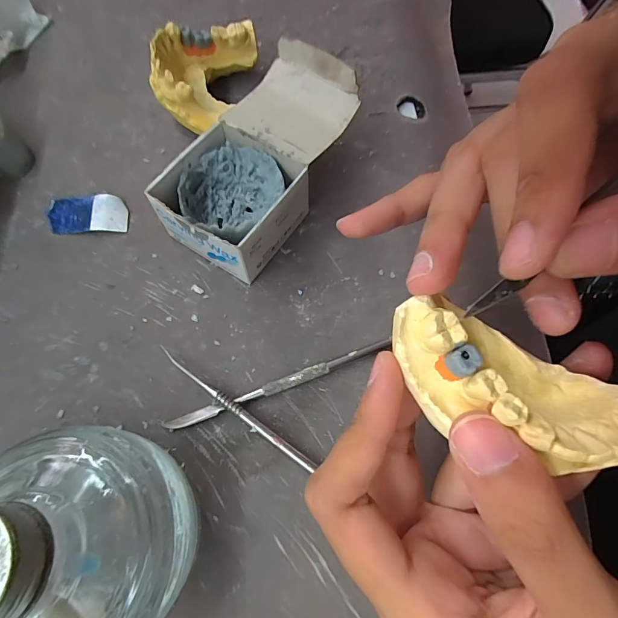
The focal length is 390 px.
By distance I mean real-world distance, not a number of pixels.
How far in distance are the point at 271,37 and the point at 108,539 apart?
0.978ft

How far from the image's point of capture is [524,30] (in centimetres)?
121.7

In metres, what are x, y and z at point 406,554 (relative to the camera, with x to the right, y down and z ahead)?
(0.027, 0.067, 0.107)

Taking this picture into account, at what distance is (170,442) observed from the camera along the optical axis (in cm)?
16.7

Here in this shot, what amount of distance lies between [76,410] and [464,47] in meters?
1.565

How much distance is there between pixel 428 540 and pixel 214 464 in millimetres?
89

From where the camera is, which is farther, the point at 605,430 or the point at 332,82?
the point at 332,82

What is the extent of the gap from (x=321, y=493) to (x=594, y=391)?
0.247 ft

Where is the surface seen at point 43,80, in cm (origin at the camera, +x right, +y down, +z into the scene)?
(-16.8, -14.4, 24.6)

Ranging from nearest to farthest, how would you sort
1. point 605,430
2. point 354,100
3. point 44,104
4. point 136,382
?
1. point 605,430
2. point 136,382
3. point 354,100
4. point 44,104

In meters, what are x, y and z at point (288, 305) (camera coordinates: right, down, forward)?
(-0.010, -0.002, 0.192)

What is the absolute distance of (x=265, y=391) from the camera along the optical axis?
0.564 feet

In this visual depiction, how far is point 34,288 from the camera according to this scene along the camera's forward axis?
0.191m

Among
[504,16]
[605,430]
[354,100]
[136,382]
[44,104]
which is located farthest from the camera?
[504,16]

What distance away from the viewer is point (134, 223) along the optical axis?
209 mm

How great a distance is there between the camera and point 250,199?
7.92 inches

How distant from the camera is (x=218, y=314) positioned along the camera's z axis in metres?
0.190

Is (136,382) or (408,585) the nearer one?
(408,585)

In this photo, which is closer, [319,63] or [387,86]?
[319,63]

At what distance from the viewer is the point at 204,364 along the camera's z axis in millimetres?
180

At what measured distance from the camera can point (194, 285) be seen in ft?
0.642

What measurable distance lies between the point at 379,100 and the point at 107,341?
0.210 meters

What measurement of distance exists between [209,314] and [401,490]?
0.116 m
